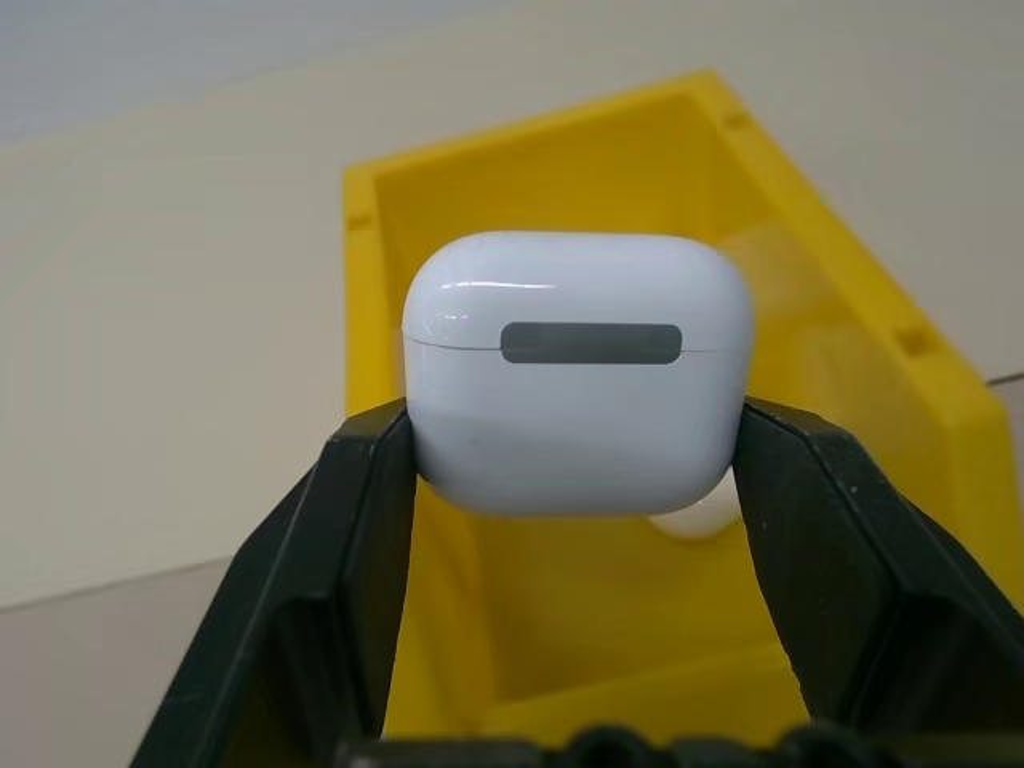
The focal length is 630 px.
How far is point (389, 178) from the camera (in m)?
0.182
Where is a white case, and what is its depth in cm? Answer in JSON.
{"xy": [576, 367], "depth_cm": 8.6}
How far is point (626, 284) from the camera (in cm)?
8.5
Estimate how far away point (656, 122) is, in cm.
18.6
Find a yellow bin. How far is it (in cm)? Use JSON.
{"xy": [898, 400], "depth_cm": 11.4}
